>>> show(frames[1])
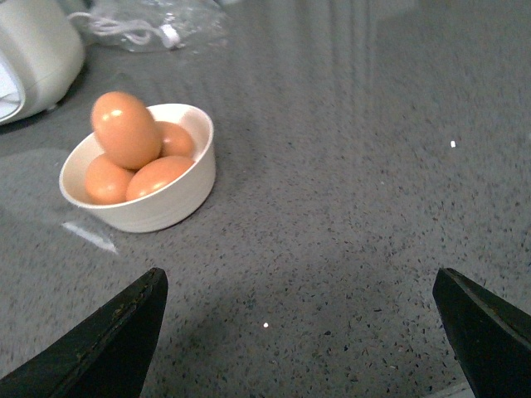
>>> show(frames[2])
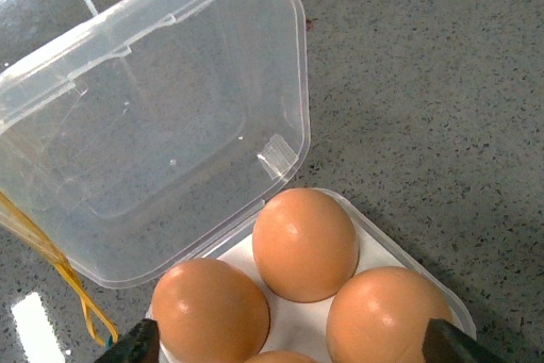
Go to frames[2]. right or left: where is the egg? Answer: right
